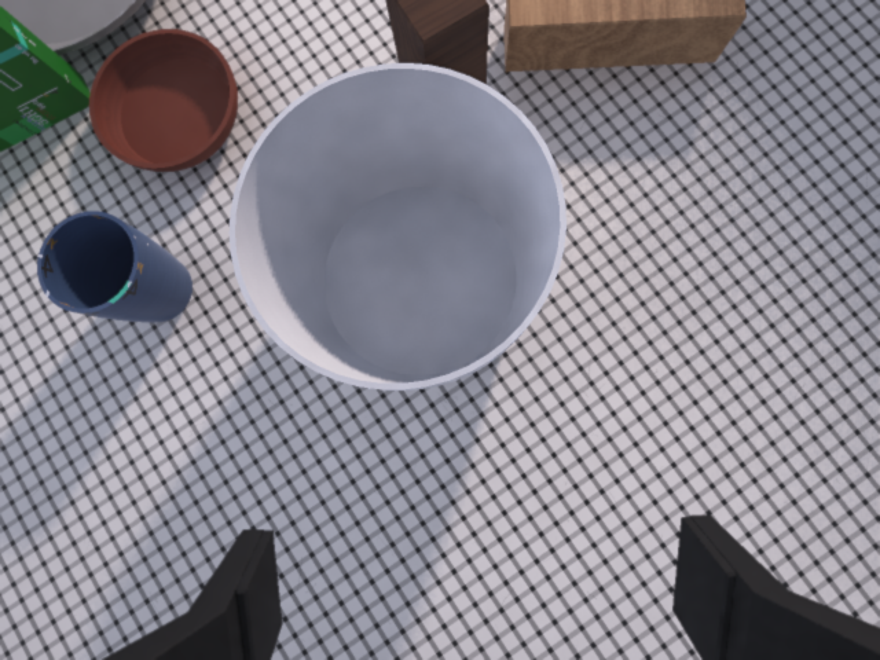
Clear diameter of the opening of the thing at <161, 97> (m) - 0.078 m
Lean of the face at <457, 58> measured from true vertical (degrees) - 0 deg
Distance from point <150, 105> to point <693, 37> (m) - 0.305 m
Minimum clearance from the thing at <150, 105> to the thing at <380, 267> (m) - 0.075 m
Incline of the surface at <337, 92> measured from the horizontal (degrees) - 89 deg
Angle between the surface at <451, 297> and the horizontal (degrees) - 0 deg
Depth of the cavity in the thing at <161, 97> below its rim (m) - 0.016 m
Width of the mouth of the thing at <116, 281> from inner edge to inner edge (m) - 0.044 m
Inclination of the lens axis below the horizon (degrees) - 81 deg
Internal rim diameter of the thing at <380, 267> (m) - 0.122 m
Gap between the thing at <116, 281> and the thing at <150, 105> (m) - 0.041 m
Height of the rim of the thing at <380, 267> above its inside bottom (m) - 0.096 m
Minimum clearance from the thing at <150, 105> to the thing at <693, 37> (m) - 0.151 m
